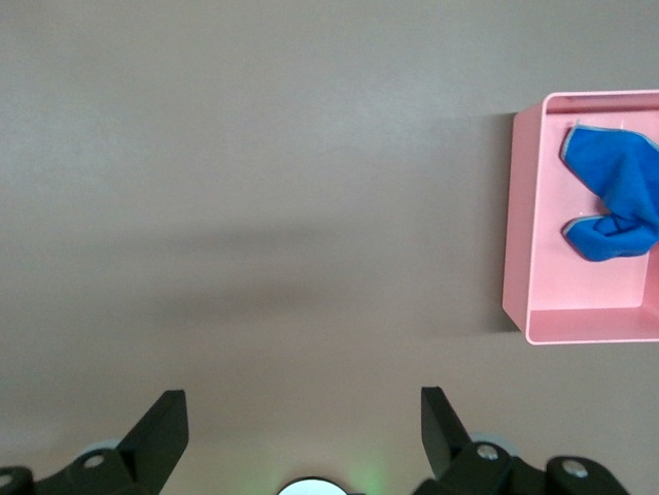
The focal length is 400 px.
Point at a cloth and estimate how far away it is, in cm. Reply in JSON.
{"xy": [612, 195], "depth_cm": 56.2}
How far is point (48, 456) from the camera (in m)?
0.698
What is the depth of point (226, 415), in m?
0.677
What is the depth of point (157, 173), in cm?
58.9
